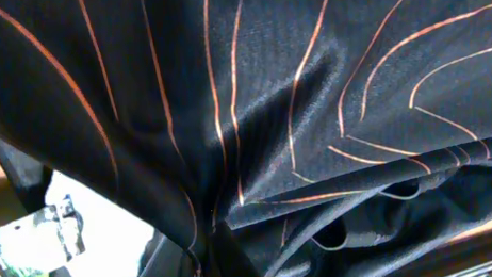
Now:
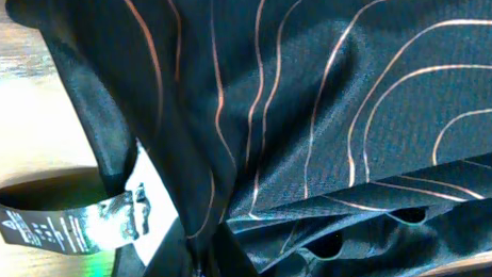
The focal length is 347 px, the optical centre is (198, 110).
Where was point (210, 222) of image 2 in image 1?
on the gripper
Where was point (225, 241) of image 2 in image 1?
on the gripper
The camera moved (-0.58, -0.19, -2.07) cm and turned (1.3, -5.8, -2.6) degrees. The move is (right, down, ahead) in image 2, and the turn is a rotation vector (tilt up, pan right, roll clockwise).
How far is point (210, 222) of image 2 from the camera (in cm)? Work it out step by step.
Match in image 1: it moves with the camera, so can't triangulate
Estimated depth ≈ 8.6 cm
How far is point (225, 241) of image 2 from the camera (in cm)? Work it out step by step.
Match in image 1: it moves with the camera, so can't triangulate
Estimated depth ≈ 7.4 cm
